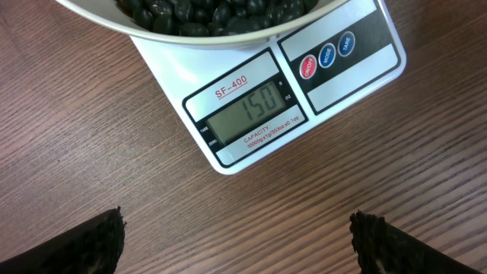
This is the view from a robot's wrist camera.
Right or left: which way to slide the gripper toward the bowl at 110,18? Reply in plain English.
I'm going with left.
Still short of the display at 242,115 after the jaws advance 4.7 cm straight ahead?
Yep.
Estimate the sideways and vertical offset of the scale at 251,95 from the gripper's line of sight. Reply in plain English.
Shift 0.5 cm to the right and 2.5 cm up.
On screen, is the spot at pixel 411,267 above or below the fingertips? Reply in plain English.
In the image, the spot at pixel 411,267 is below the fingertips.
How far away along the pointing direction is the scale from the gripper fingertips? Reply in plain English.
Roughly 8.8 cm ahead of the tips.
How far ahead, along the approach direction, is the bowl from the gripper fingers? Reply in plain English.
About 2.2 cm.
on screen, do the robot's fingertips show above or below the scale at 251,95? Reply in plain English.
The robot's fingertips appear below the scale at 251,95 in the photo.
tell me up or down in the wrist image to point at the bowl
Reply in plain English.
Nudge it up.
